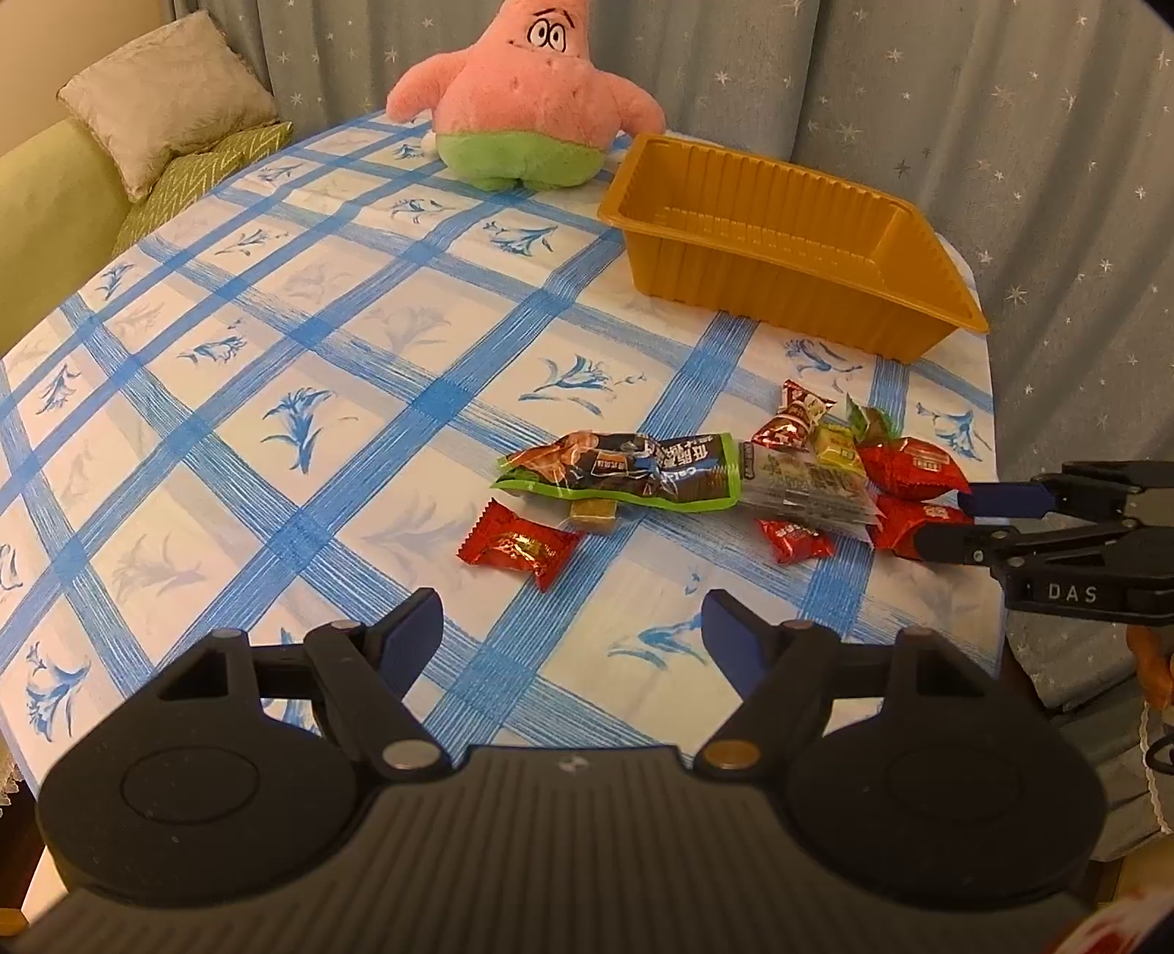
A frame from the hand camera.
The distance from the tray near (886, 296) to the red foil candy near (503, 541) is 26.6 centimetres.
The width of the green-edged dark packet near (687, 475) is 3.0 centimetres.
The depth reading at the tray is 28.4 centimetres.
